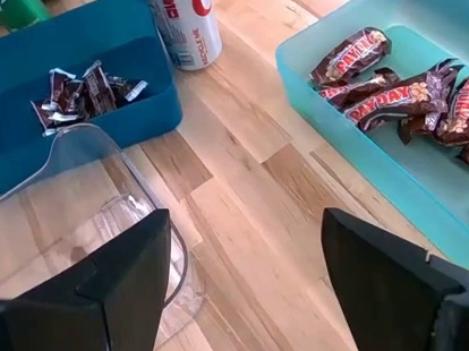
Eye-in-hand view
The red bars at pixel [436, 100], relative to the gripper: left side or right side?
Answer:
Right.
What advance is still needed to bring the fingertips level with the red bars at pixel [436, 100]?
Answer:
213 millimetres.
